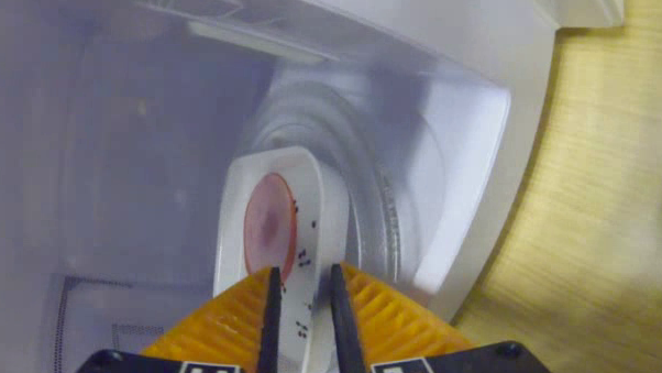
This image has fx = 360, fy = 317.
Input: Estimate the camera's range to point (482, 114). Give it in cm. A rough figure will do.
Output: 12 centimetres or so.
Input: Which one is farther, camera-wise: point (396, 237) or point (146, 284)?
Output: Looks like point (146, 284).
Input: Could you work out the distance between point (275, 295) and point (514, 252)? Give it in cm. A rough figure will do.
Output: 10 centimetres or so.
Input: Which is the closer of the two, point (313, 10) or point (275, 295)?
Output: Point (313, 10) is the nearer one.
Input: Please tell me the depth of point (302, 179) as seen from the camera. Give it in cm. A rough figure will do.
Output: The camera is 16 centimetres from point (302, 179).
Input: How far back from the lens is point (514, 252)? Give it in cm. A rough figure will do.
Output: About 14 centimetres from the camera.
